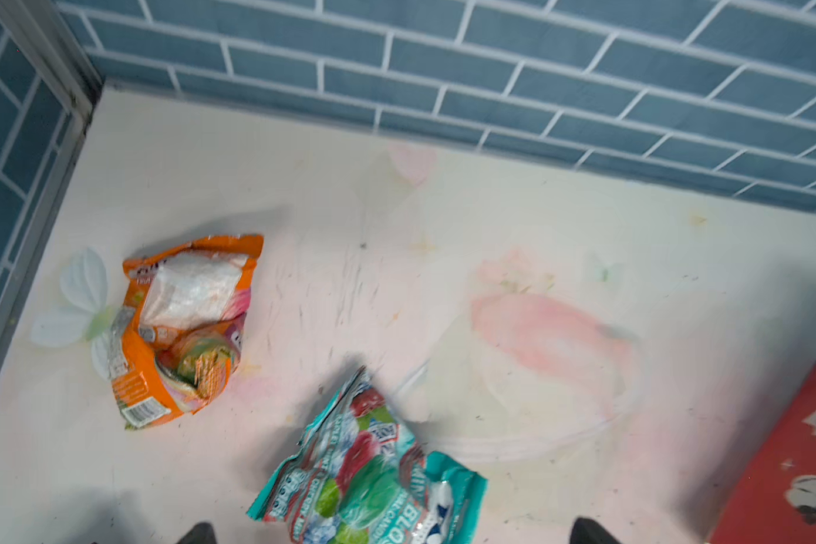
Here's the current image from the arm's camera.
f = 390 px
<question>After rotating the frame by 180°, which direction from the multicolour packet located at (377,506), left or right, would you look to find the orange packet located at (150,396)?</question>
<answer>Right</answer>
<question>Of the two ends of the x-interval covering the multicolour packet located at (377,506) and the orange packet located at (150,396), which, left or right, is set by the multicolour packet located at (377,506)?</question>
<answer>Right</answer>
